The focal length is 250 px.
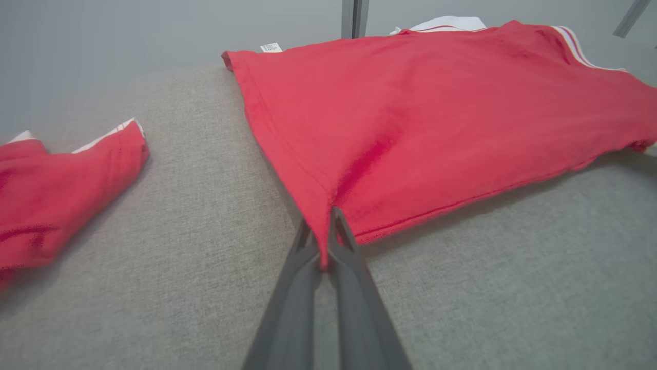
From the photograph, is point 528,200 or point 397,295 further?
point 528,200

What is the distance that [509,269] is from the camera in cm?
13.8

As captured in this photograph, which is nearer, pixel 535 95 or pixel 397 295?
pixel 397 295

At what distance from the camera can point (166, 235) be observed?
147 millimetres

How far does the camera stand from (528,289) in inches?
5.18

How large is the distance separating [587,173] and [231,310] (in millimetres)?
256

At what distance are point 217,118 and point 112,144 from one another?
0.079 metres

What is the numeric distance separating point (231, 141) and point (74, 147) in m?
0.143

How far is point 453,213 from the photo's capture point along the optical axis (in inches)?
6.13

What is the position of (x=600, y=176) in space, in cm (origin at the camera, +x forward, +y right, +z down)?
(18.0, 20.5, -0.1)

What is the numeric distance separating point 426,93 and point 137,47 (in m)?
0.624

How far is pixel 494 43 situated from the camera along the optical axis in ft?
0.933

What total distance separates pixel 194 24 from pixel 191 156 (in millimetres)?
503

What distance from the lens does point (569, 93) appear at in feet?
0.729

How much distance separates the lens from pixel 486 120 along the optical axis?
0.634 ft

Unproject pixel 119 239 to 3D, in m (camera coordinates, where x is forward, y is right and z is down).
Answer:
(0.145, -0.122, 0.036)

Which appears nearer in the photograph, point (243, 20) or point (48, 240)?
point (48, 240)

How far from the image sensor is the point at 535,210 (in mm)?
161

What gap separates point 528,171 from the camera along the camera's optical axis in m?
0.163

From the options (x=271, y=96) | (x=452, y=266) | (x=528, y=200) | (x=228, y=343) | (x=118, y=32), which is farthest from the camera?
(x=118, y=32)

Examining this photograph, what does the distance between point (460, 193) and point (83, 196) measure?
0.223 metres

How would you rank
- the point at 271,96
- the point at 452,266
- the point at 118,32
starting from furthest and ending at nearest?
the point at 118,32, the point at 271,96, the point at 452,266

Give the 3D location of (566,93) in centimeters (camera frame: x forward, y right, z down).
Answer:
(22.2, 22.0, -7.8)
